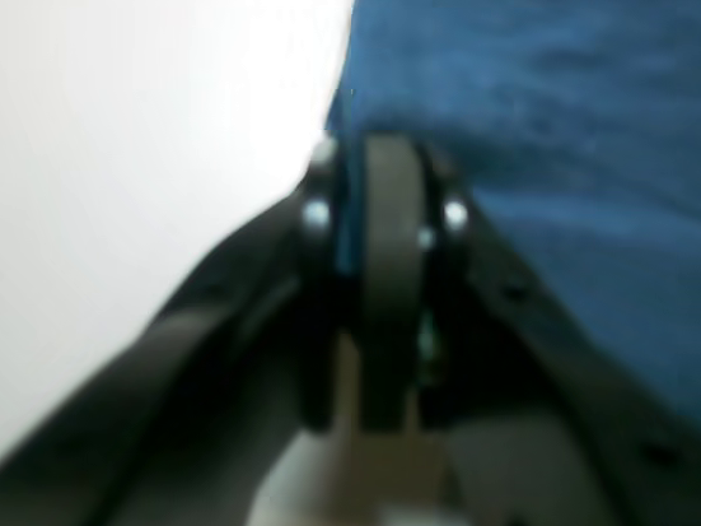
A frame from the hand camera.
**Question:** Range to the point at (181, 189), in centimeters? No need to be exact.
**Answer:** 19 centimeters

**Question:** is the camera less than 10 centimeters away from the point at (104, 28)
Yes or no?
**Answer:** no

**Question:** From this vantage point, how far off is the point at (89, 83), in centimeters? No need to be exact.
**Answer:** 20 centimeters

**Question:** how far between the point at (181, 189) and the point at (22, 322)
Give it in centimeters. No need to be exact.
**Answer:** 5 centimeters

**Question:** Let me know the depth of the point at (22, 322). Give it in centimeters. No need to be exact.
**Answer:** 18 centimeters

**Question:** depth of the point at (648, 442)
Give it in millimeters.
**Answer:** 65 millimeters

